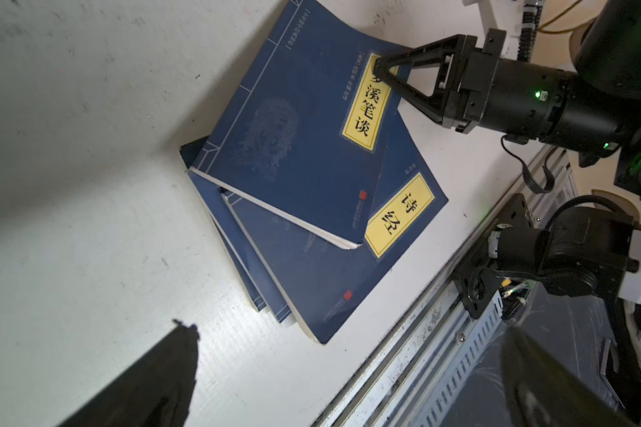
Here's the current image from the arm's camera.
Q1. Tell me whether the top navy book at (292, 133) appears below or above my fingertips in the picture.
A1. above

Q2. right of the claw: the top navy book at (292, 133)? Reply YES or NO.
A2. NO

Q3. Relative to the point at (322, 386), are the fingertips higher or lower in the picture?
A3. higher

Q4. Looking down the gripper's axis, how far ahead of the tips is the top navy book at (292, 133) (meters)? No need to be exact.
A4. ~0.15 m

